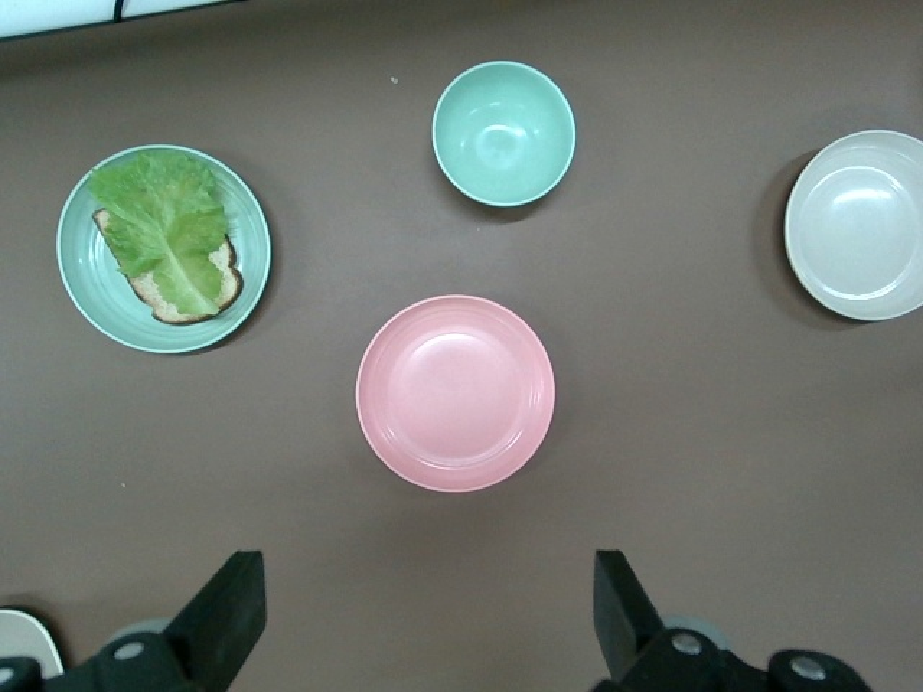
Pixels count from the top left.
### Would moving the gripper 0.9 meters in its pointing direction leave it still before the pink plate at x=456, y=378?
no

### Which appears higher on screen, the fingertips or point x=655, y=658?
the fingertips

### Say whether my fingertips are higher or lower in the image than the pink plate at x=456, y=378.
lower

